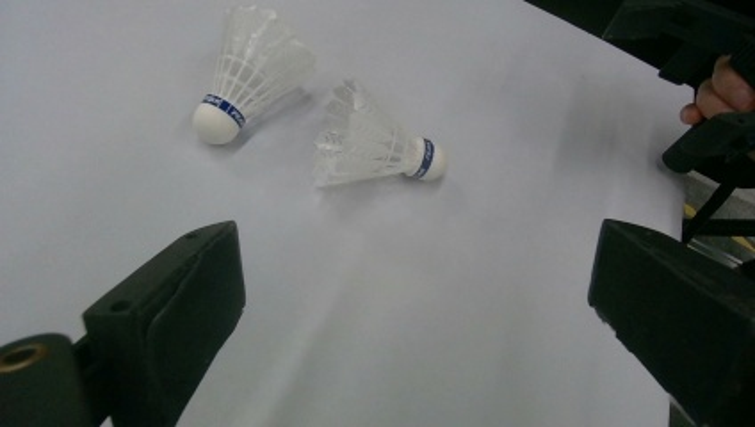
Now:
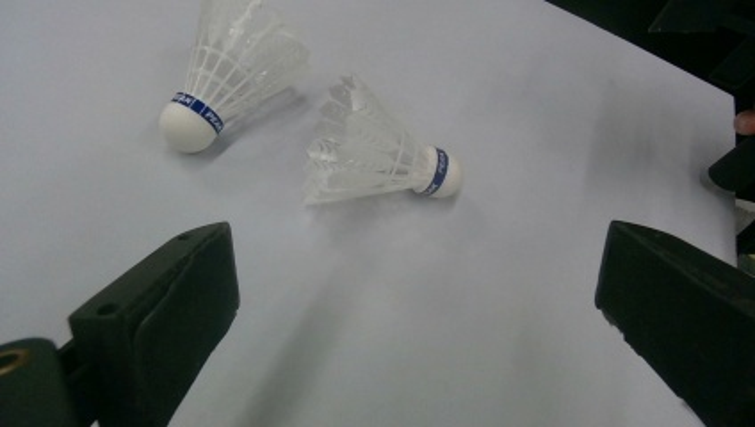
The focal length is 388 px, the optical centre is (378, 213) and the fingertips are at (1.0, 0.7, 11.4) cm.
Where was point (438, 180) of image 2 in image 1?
[425, 165]
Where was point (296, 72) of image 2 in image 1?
[304, 75]
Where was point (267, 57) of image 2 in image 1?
[281, 64]
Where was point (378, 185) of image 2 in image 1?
[375, 170]
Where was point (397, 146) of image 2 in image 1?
[391, 138]
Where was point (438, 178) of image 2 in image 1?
[426, 164]
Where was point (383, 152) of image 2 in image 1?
[380, 142]
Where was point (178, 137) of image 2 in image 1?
[208, 132]
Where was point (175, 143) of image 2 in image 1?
[205, 136]
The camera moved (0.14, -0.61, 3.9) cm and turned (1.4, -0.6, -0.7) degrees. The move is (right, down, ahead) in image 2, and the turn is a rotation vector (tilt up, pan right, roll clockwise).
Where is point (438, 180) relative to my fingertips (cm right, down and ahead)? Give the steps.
In image 1: (425, 165)
Lens distortion: small
With the camera's turn undone = (425, 165) rotated by (-1.4, 0.6, 0.7) degrees = (430, 175)
Disparity in x = 430 - 438 = -8 px, too small to triangulate
Depth ≈ 19.7 cm
Right of the camera = (x - centre x) × depth / focal length = (438 - 378) × 19.7 / 388 = 3.0 cm
Down from the camera = (y - centre y) × depth / focal length = (180 - 213) × 19.7 / 388 = -1.7 cm
Offset = (right, down, depth) - fingertips = (3.0, -1.7, 19.7) - (1.0, 0.7, 11.4) = (2.0, -2.4, 8.3) cm
If I closed now, would that point be between the fingertips? no
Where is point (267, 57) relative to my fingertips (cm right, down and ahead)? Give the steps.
In image 1: (281, 64)
Lens distortion: small
With the camera's turn undone = (281, 64) rotated by (-1.4, 0.6, 0.7) degrees = (288, 74)
Disparity in x = 288 - 267 = 21 px
Pixels from centre = 288 - 378 = -90 px
Depth = (focal length × move right - pixels from centre × move ahead) / disparity = (388 × 0.14 - (-90) × 3.9) / 21 = (54.32 - (-351)) / 21 = 405.32 / 21 = 19.3 cm
Right of the camera = (x - centre x) × depth / focal length = (267 - 378) × 19.3 / 388 = -5.5 cm
Down from the camera = (y - centre y) × depth / focal length = (57 - 213) × 19.3 / 388 = -7.8 cm
Offset = (right, down, depth) - fingertips = (-5.5, -7.8, 19.3) - (1.0, 0.7, 11.4) = (-6.5, -8.5, 7.9) cm
If I closed now, would that point be between the fingertips? no
